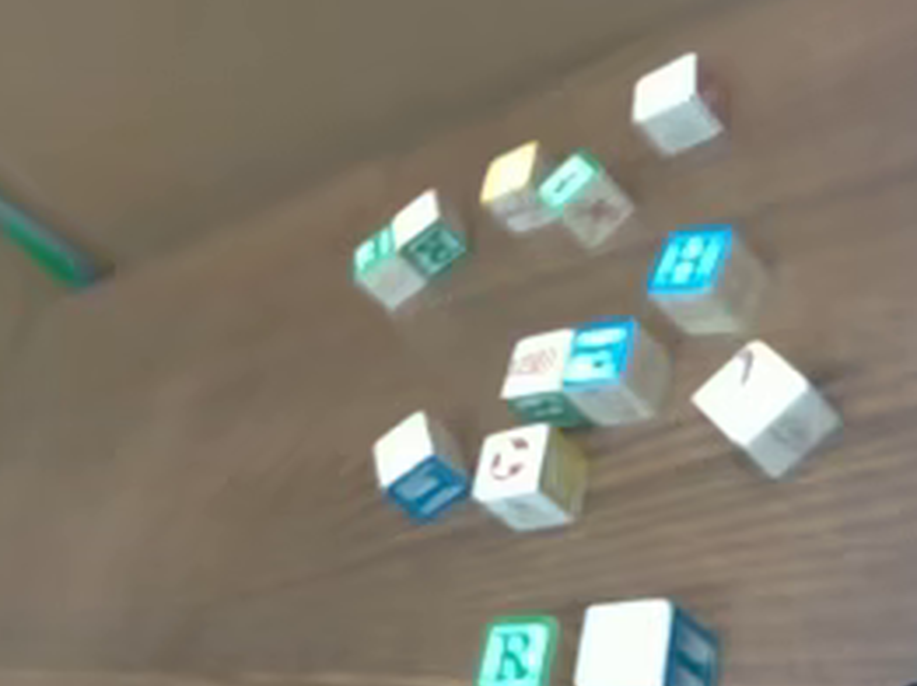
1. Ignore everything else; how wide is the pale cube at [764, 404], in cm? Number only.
3.9
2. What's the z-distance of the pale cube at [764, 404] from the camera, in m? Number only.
0.379
